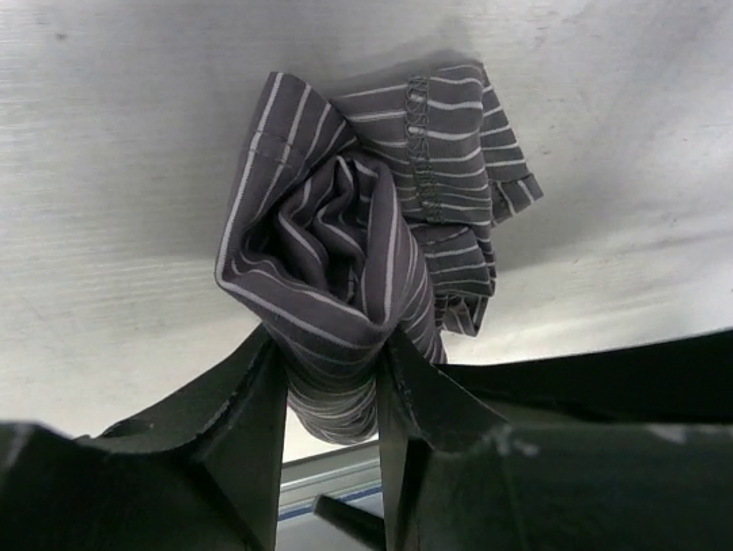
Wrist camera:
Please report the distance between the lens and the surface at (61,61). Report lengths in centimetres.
9.6 cm
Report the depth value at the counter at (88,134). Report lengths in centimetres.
10.9 cm
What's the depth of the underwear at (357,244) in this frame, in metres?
0.116 m
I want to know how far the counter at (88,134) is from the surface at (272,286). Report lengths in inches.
2.0 in
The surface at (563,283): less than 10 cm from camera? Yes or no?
no
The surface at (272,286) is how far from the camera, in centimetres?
10.3 cm
